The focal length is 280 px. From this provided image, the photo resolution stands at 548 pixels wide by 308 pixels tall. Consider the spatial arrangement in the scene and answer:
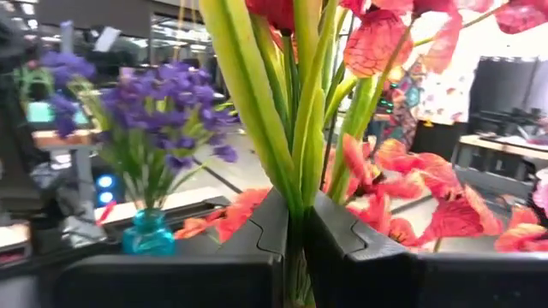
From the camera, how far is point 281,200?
88 millimetres

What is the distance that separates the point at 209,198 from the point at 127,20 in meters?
3.872

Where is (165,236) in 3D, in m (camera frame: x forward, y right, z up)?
(0.432, -0.166, -0.133)

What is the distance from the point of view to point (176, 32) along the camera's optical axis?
4.042m

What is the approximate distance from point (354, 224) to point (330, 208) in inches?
0.44

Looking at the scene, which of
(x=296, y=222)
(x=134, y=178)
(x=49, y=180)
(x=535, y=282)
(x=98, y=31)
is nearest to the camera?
(x=535, y=282)

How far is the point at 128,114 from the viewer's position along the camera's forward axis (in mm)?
328

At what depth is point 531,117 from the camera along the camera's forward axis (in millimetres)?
2398

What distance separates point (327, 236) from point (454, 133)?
3.145 m

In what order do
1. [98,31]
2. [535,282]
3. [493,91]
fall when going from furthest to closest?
[98,31]
[493,91]
[535,282]

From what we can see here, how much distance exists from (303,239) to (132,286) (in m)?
0.065

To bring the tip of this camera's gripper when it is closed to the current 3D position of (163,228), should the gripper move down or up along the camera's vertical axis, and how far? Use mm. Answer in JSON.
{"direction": "down", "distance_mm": 103}

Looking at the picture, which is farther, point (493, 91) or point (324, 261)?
point (493, 91)

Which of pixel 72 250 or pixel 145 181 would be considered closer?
pixel 145 181

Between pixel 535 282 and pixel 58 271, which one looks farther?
pixel 58 271

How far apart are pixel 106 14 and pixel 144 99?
13.399 ft

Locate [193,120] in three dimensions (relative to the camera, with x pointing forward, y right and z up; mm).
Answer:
(343, -97, 39)

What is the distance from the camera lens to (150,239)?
420 mm

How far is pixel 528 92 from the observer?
8.443ft

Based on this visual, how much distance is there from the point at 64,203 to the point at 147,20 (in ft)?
13.337

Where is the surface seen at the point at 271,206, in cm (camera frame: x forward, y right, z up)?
(8.3, 0.0, -1.6)

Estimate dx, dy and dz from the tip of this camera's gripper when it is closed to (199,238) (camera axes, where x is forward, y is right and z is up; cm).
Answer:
(48.8, -16.6, -16.8)

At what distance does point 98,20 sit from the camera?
11.365 feet

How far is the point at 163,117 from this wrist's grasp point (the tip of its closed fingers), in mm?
275

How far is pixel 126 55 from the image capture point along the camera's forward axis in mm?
3740

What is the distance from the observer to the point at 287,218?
0.249 feet

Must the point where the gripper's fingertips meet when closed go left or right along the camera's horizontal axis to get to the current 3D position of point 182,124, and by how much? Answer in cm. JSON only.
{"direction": "left", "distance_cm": 12.1}
